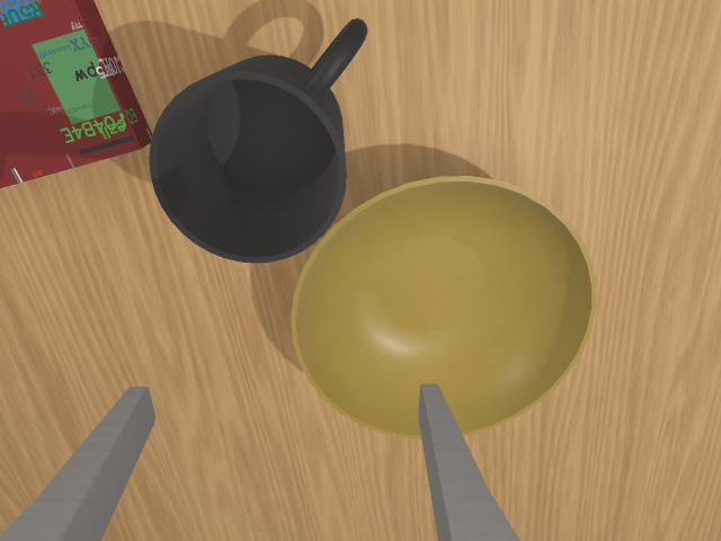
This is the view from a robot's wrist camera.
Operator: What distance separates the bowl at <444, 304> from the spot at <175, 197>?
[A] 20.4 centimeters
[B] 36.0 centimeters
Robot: [A] 20.4 centimeters
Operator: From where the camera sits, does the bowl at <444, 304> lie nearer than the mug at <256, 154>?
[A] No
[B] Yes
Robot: [A] No
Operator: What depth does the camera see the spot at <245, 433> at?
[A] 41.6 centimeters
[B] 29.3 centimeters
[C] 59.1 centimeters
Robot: [A] 41.6 centimeters
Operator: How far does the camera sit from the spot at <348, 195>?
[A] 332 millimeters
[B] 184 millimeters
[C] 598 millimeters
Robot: [A] 332 millimeters
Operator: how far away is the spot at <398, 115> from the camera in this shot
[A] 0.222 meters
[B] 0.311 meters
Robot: [B] 0.311 meters
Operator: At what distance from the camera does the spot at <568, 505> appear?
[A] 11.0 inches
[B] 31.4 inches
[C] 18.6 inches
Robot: [C] 18.6 inches
